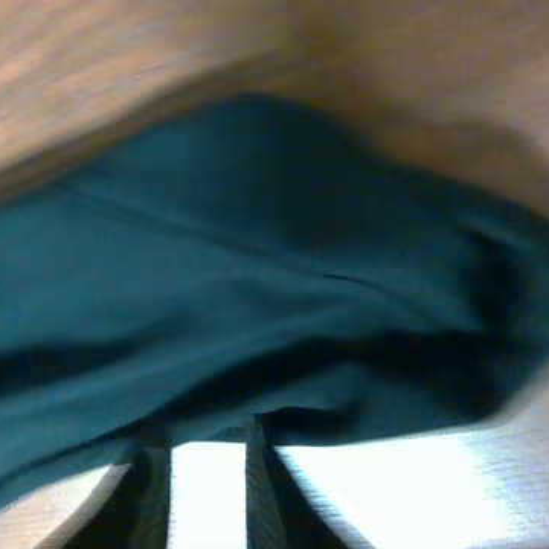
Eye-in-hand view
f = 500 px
Q1. State the up/down offset of the black cloth at pixel (249, 273) from the gripper's pointing line in the gripper's own frame. Roughly is fine.
A1. up 1 centimeter

Q2. The black cloth at pixel (249, 273): how far in front of the fingers, along the direction the hand points? Roughly is fine.
A2. about 6 centimeters

Q3. gripper has to go left to reach the black cloth at pixel (249, 273)?
A3. no

